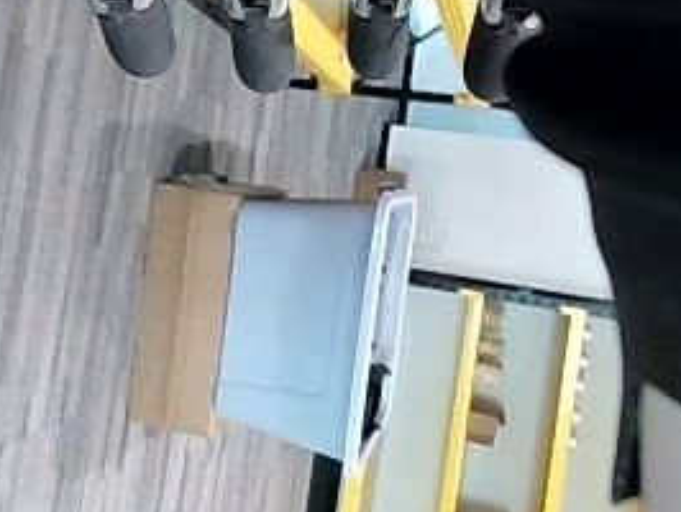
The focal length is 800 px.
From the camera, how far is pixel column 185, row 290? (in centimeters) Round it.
About 134 cm
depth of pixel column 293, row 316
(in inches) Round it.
About 51 in
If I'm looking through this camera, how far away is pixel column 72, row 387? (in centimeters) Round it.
About 123 cm
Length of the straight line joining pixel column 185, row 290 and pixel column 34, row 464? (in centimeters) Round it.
About 36 cm
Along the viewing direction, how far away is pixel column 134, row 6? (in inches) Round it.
About 6 in
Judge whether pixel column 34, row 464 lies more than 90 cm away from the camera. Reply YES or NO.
YES
